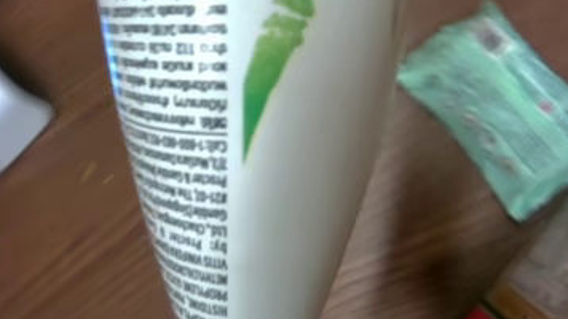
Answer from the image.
please estimate depth for point (32, 243)
449mm
For the log: distance between point (562, 182) and the white tube at (238, 61)?
344mm
Which is closer: point (441, 24), the white tube at (238, 61)?
The white tube at (238, 61)
What's the z-distance of point (64, 126) from the camera?
454mm
What is the true 3D distance from point (441, 24) to point (35, 91)?
358mm
